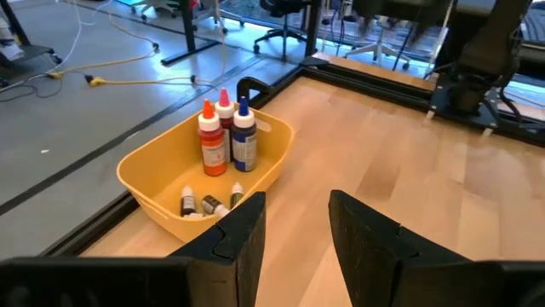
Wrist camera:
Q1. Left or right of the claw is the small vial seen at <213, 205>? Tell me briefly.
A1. Left, no doubt.

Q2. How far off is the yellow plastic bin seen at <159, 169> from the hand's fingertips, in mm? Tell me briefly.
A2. 314 mm, roughly.

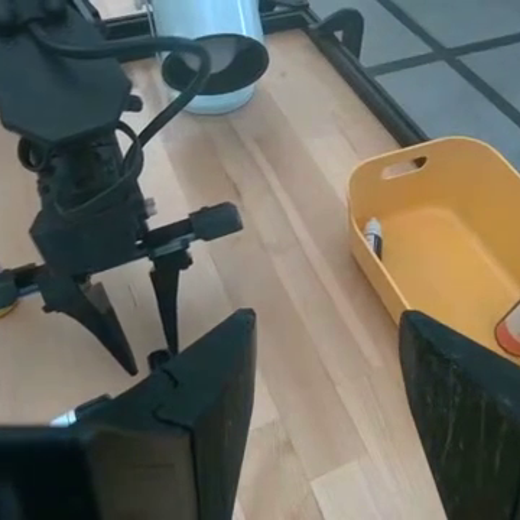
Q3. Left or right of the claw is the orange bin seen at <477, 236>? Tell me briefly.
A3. Right, no doubt.

